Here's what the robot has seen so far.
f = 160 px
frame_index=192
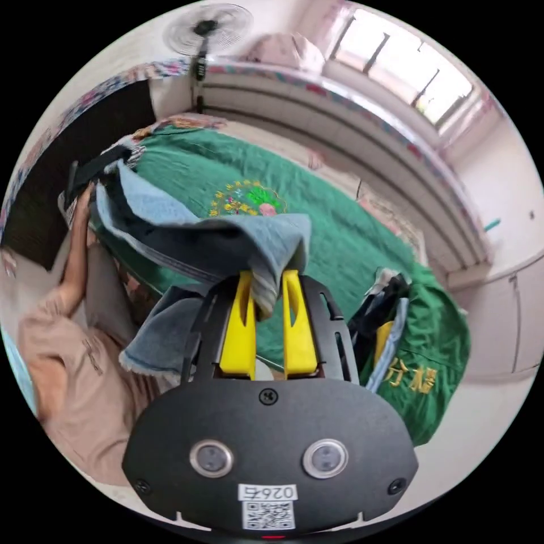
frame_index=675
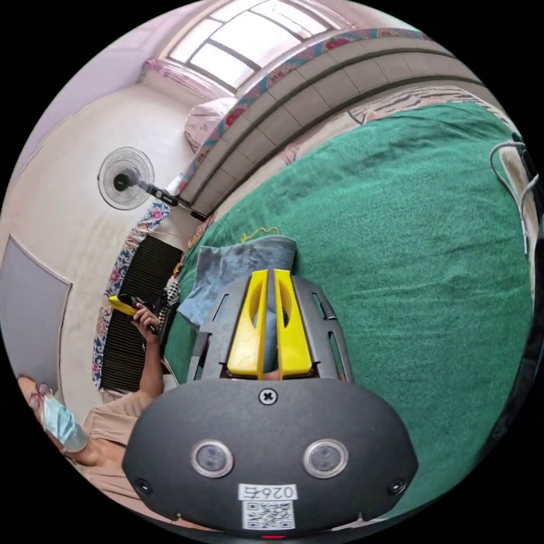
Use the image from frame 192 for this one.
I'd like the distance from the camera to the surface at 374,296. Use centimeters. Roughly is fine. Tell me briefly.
Roughly 59 centimeters from the viewpoint.

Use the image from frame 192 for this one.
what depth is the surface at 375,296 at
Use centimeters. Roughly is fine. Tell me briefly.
Somewhere near 58 centimeters.

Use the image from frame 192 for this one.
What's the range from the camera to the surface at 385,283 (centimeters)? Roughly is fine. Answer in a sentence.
That's 61 centimeters.

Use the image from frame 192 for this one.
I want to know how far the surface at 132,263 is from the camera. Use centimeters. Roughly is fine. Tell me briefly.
Estimated at 47 centimeters.

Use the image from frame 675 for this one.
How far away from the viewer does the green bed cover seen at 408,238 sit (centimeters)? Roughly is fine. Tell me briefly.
21 centimeters or so.

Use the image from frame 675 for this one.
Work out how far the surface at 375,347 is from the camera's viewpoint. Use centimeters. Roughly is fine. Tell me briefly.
Around 20 centimeters.

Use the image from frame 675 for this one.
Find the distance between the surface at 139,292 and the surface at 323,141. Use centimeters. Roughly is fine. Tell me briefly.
Estimated: 199 centimeters.

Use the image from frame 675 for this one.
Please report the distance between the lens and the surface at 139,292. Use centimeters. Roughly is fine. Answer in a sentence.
It's about 137 centimeters away.

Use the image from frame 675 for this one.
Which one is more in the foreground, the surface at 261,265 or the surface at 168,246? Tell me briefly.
Going with the surface at 261,265.

